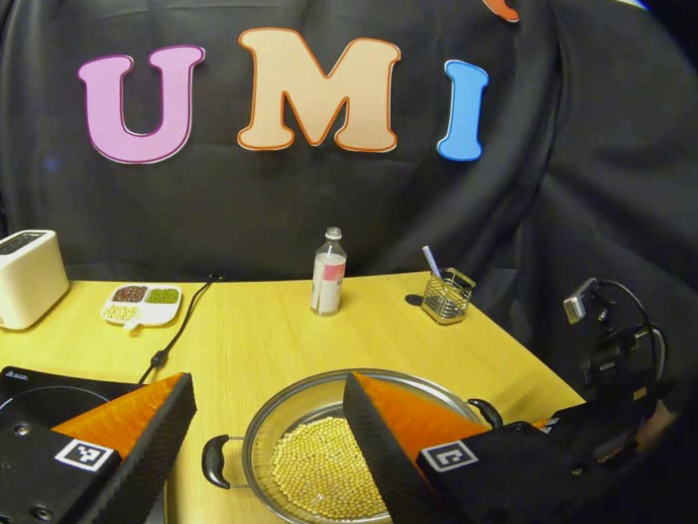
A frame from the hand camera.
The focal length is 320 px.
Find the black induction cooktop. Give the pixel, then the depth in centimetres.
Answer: x=32, y=405, 19.6 centimeters
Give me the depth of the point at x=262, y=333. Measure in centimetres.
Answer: 52.2 centimeters
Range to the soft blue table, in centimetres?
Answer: This photo doesn't show any soft blue table.
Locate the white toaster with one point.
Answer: x=17, y=276
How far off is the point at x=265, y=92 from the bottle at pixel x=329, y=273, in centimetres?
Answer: 41.8 centimeters
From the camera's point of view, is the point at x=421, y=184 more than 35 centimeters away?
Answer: yes
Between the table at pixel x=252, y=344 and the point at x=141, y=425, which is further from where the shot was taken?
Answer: the table at pixel x=252, y=344
